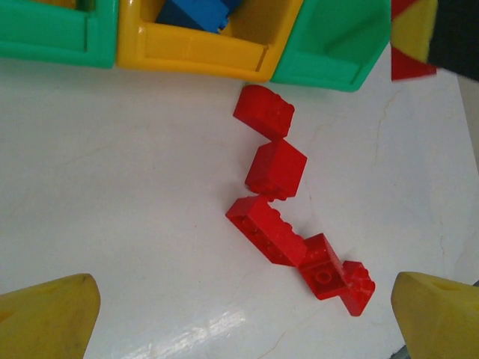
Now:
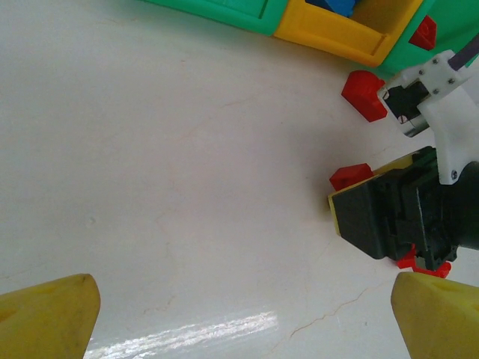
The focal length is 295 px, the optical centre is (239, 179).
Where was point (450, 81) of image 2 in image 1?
moved
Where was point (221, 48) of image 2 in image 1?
[53, 90]
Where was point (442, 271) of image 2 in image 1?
[366, 291]
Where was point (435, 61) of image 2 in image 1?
moved
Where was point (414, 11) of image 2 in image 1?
[294, 17]
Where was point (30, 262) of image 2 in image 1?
out of view
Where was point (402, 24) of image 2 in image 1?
[283, 32]
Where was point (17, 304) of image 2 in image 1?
on the gripper
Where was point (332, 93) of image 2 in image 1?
[222, 116]
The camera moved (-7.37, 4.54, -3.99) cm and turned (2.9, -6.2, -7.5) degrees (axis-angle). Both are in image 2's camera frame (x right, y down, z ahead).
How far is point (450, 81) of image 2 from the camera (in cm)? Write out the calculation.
Match in image 1: it moved, so can't triangulate
Depth by eye ≈ 16.6 cm
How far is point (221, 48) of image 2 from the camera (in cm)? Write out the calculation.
Match in image 1: (53, 90)
Lens distortion: small
Corrected for the turn = (53, 90) rotated by (-2.9, 6.2, 7.5) degrees = (108, 91)
Disparity in x = 108 - 221 = -113 px
Pixels from centre = 108 - 239 = -131 px
Depth = (focal length * move right - pixels from centre * move ahead) / disparity = (295 * (-7.37) - (-131) * (-3.99)) / (-113) = (-2174.15 - 522.69) / (-113) = -2696.84 / (-113) = 23.9 cm
